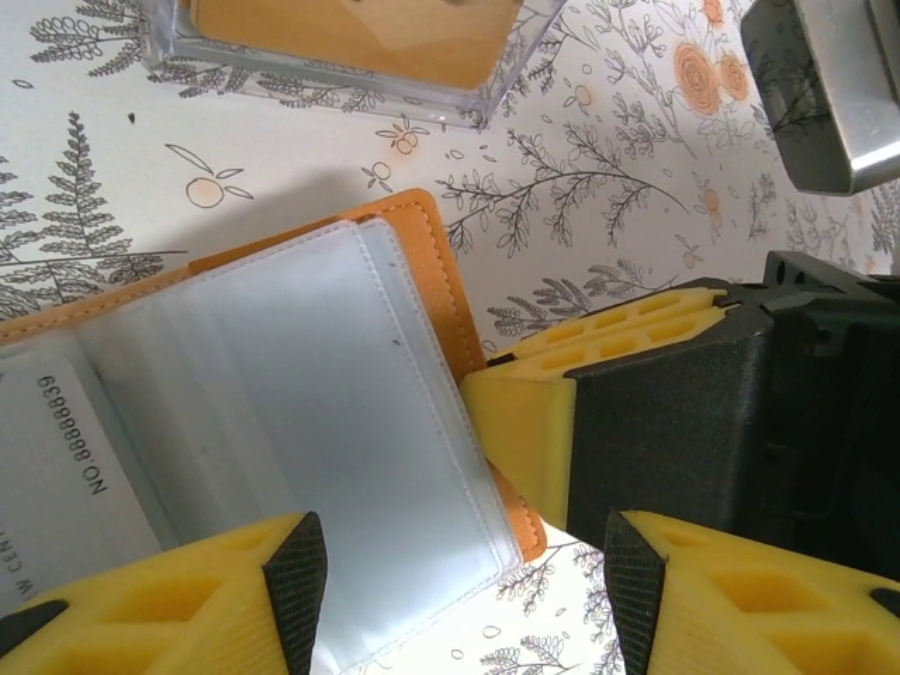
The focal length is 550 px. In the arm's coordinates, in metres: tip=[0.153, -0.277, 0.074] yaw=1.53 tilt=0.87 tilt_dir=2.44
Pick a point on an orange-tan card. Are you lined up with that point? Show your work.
Orange-tan card: at (352, 26)
Spot straight below the gripper: (372, 518)
Error right in the picture ≈ -0.007 m
Error up in the picture ≈ 0.125 m
Picture right, in the arm's axes = (cos(yaw), sin(yaw)) = (cos(1.53), sin(1.53)) = (0.041, 0.999)
Picture up, in the arm's axes = (-sin(yaw), cos(yaw)) = (-0.999, 0.041)
Move = error right · picture right + error up · picture up = -0.007 · (0.041, 0.999) + 0.125 · (-0.999, 0.041) = (-0.125, -0.002) m
New position = tip + move = (0.153, -0.277) + (-0.125, -0.002) = (0.028, -0.279) m
Distance to move = √((-0.125)² + (-0.002)²) = 0.125 m
Lined up (within 0.02 m)? 0.125 ≥ 0.02, so no
